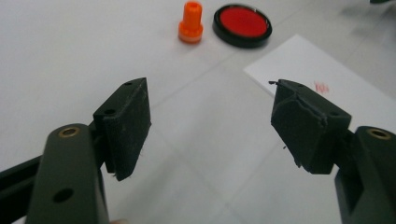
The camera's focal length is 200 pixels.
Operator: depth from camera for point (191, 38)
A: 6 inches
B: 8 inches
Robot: B
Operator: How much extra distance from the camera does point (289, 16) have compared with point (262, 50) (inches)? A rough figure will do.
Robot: 2 inches.
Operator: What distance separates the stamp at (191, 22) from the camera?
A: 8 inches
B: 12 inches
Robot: A
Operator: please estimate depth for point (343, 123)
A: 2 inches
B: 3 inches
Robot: B
